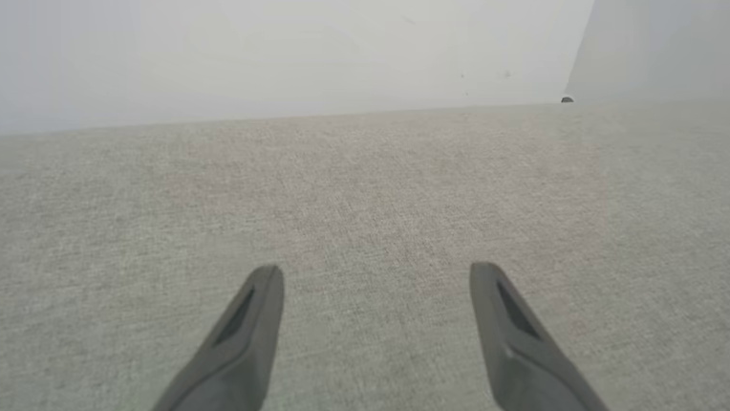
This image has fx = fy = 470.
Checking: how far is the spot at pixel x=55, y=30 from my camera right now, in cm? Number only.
42.9
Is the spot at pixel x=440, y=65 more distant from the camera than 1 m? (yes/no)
no
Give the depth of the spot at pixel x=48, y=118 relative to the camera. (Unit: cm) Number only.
46.9
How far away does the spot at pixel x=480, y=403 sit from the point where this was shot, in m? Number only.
0.140
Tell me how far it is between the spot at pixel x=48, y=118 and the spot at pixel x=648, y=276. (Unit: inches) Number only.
20.7
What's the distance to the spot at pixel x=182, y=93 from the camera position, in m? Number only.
0.496
